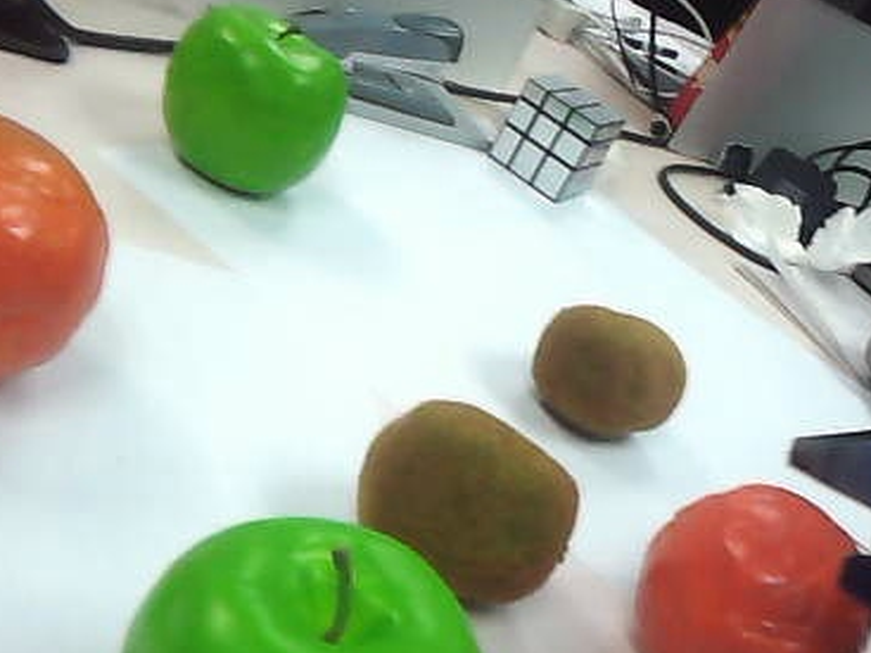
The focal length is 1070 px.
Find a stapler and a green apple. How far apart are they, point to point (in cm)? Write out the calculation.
Stapler: at (395, 55), depth ≈ 66.9 cm
Green apple: at (257, 96), depth ≈ 46.1 cm
Difference in the image plane ≈ 9.6 cm
Depth difference = 66.9 − 46.1 = 20.8 cm
Straight-line distance = √(difference in the image plane² + depth difference²) = √(9.6² + 20.8²) = 22.9 cm
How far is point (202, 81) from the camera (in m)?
0.464
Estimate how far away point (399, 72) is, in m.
0.689
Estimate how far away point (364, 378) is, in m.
0.430
